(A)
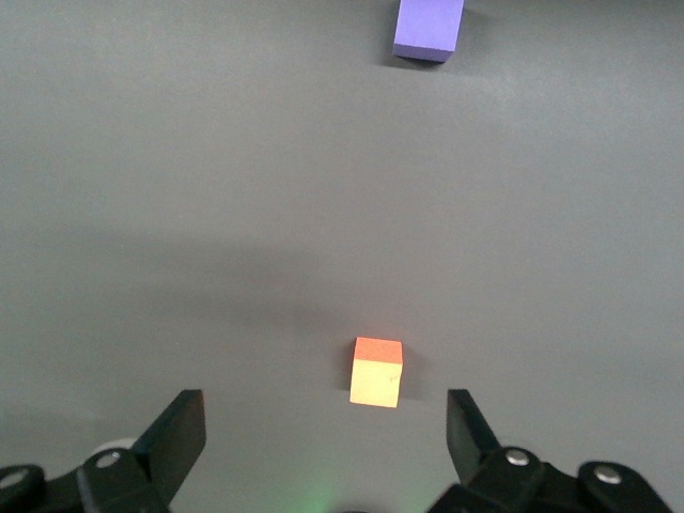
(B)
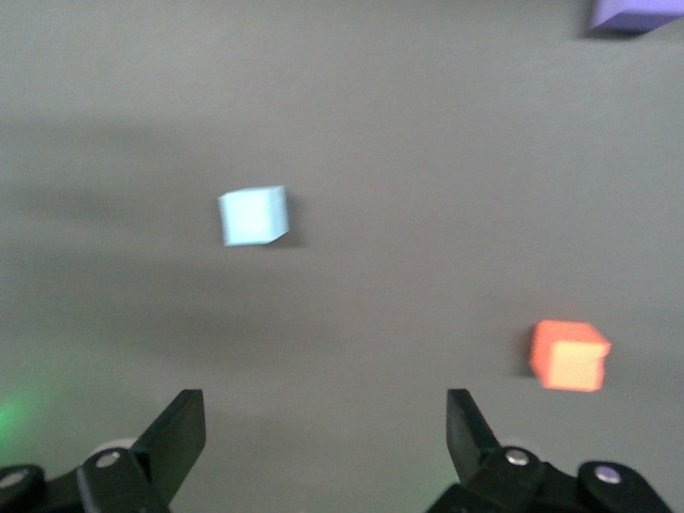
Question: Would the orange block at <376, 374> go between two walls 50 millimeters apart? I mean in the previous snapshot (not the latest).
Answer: nope

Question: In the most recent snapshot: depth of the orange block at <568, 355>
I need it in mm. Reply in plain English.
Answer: The depth at the orange block at <568, 355> is 489 millimeters.

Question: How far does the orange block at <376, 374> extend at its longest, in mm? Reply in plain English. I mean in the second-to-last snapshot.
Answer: The object referred to as the orange block at <376, 374> is roughly 84 millimeters long.

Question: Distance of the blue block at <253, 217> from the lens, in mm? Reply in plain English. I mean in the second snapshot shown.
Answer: From the look of it, the blue block at <253, 217> is 496 millimeters from the camera.

